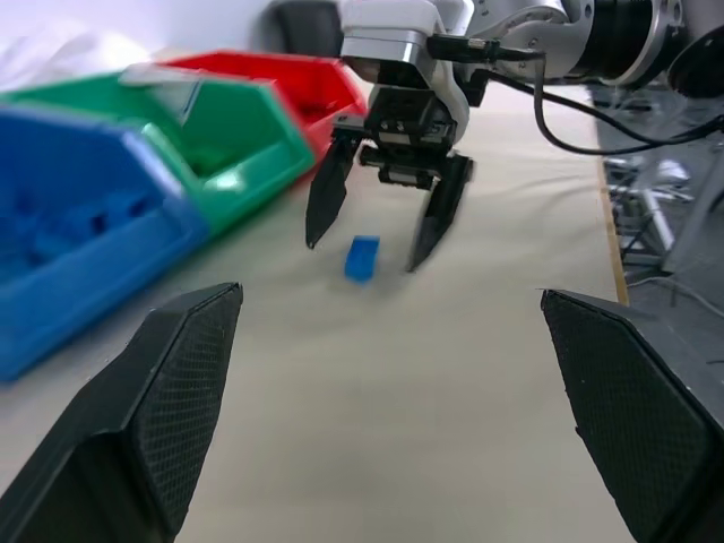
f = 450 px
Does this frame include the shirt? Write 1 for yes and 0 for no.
0

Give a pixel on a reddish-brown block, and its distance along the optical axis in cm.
No reddish-brown block in view

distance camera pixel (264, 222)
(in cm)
29.3 cm

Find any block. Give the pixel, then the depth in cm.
(362, 257), 24.0 cm

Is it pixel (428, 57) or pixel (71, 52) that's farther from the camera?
Pixel (71, 52)

